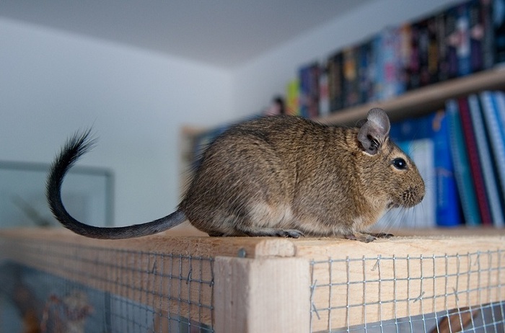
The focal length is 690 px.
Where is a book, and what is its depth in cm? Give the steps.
Pixel: (485, 162)
Edge pixels: (471, 94), (500, 225)
Apparent size = sqrt((500 - 471)^2 + (225 - 94)^2) = 134 px
Actual size ≈ 29.0 cm
Depth = focal length * actual size / apparent size = 690 * 29.0 / 134 = 149.3 cm
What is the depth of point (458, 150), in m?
1.562
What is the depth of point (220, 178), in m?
0.873
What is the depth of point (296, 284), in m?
0.694
